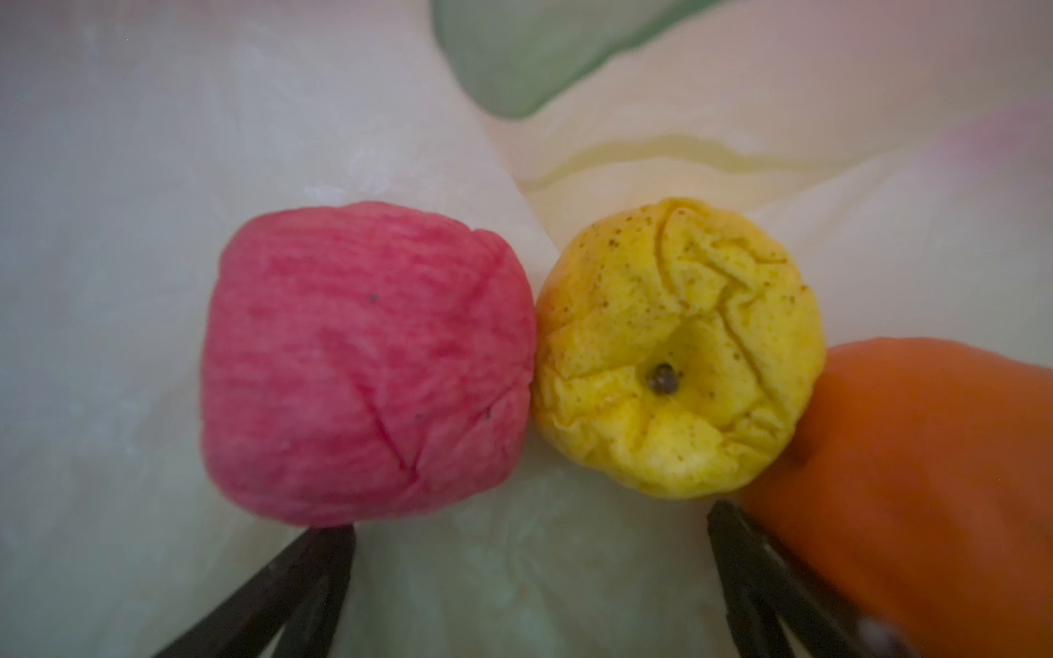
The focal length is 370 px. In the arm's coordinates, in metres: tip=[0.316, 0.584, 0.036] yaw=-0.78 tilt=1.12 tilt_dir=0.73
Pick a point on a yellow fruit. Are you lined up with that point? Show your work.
Yellow fruit: pixel (678, 346)
Spot straight below the gripper: (524, 538)
Error right in the picture: about 0.027 m
Error up in the picture: about 0.027 m
Picture right, in the arm's axes = (cos(yaw), sin(yaw)) = (cos(-0.78), sin(-0.78)) = (0.711, -0.703)
Picture up, in the arm's axes = (-sin(yaw), cos(yaw)) = (0.703, 0.711)
Move = error right * picture right + error up * picture up = 0.027 * (0.711, -0.703) + 0.027 * (0.703, 0.711) = (0.038, 0.000) m
New position = tip + move = (0.316, 0.584) + (0.038, 0.000) = (0.354, 0.584) m
Length of the move = sqrt(0.038^2 + 0.000^2) = 0.038 m
Lined up (within 0.02 m)? 0.038 >= 0.02, so no
